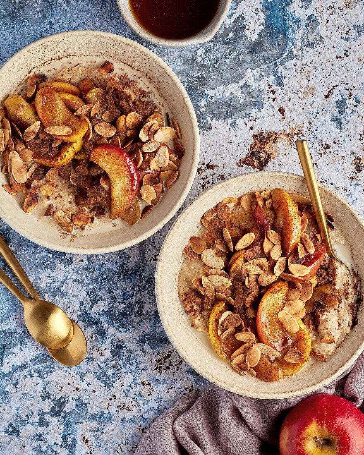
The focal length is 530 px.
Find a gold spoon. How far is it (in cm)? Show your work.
Location: (317, 199)
Opposite edges: (298, 140), (350, 273)
Size in pixels = sqrt((350 - 298)^2 + (273 - 140)^2) = 143 px
Actual size: about 11.5 cm
Distance from the camera = focal length * actual size / size in pixels = 530 * 11.5 / 143 = 42.6 cm
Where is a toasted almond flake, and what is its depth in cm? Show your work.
Location: (17, 168)
Opposite edges: (12, 150), (23, 183)
Size in pixels = sqrt((23 - 12)^2 + (183 - 150)^2) = 35 px
Actual size: about 2.8 cm
Distance from the camera = focal length * actual size / size in pixels = 530 * 2.8 / 35 = 42.4 cm
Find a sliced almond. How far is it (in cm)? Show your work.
Location: (267, 350)
Opposite edges: (254, 344), (280, 355)
Size in pixels = sqrt((280 - 254)^2 + (355 - 344)^2) = 28 px
Actual size: about 2.3 cm
Distance from the camera = focal length * actual size / size in pixels = 530 * 2.3 / 28 = 43.5 cm
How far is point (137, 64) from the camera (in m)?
0.445
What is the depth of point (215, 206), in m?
0.442
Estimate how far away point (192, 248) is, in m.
0.443
